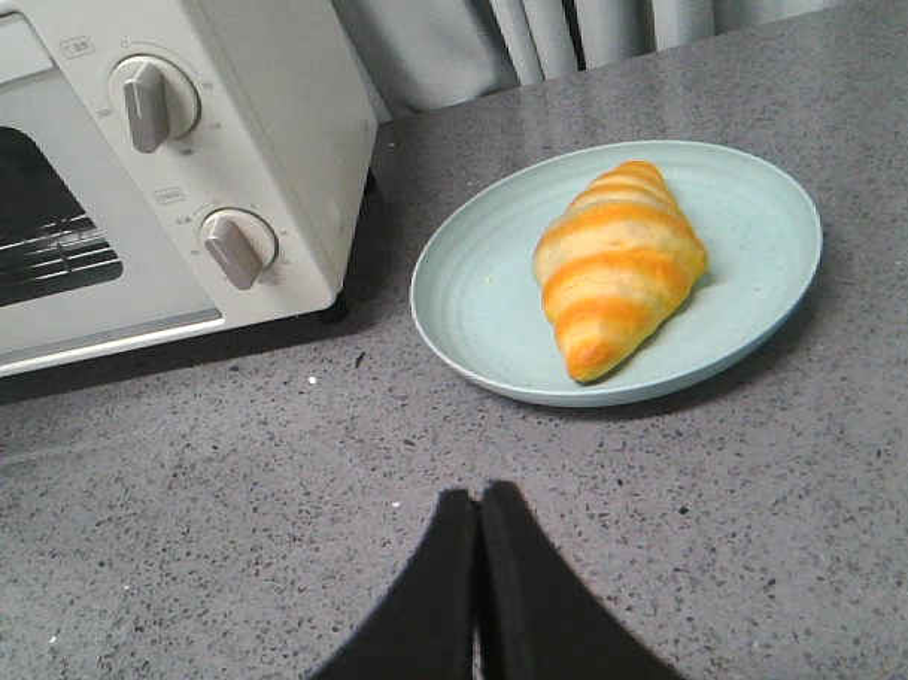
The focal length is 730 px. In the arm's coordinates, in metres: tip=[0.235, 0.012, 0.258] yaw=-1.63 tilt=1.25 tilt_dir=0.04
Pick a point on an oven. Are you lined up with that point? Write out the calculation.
Oven: pixel (270, 90)
Where the gripper would land if lowered straight down: below the image
Gap right in the image: about -0.104 m
Gap up in the image: about 0.288 m
Image right, in the arm's axes = (cos(yaw), sin(yaw)) = (cos(-1.63), sin(-1.63)) = (-0.059, -0.998)
Image up, in the arm's axes = (-sin(yaw), cos(yaw)) = (0.998, -0.059)
Move = gap right * image right + gap up * image up = -0.104 * (-0.059, -0.998) + 0.288 * (0.998, -0.059) = (0.294, 0.087) m
Goal = tip + move = (0.235, 0.012) + (0.294, 0.087) = (0.529, 0.099) m
Distance to move = sqrt(0.294^2 + 0.087^2) = 0.307 m
Lined up (within 0.02 m)? 0.307 >= 0.02, so no
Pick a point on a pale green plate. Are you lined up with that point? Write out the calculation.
Pale green plate: pixel (477, 298)
Where the gripper would land if lowered straight down: below the image
Gap right in the image: about -0.040 m
Gap up in the image: about 0.256 m
Image right, in the arm's axes = (cos(yaw), sin(yaw)) = (cos(-1.63), sin(-1.63)) = (-0.059, -0.998)
Image up, in the arm's axes = (-sin(yaw), cos(yaw)) = (0.998, -0.059)
Move = gap right * image right + gap up * image up = -0.040 * (-0.059, -0.998) + 0.256 * (0.998, -0.059) = (0.258, 0.025) m
Goal = tip + move = (0.235, 0.012) + (0.258, 0.025) = (0.493, 0.037) m
Distance to move = sqrt(0.258^2 + 0.025^2) = 0.259 m
Lined up (within 0.02 m)? 0.259 >= 0.02, so no
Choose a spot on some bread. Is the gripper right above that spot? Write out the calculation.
Bread: pixel (619, 269)
Where the gripper would land if lowered straight down: below the image
Gap right in the image: about 0.037 m
Gap up in the image: about 0.205 m
Image right, in the arm's axes = (cos(yaw), sin(yaw)) = (cos(-1.63), sin(-1.63)) = (-0.059, -0.998)
Image up, in the arm's axes = (-sin(yaw), cos(yaw)) = (0.998, -0.059)
Move = gap right * image right + gap up * image up = 0.037 * (-0.059, -0.998) + 0.205 * (0.998, -0.059) = (0.202, -0.049) m
Goal = tip + move = (0.235, 0.012) + (0.202, -0.049) = (0.437, -0.037) m
Distance to move = sqrt(0.202^2 + (-0.049)^2) = 0.208 m
Lined up (within 0.02 m)? 0.208 >= 0.02, so no
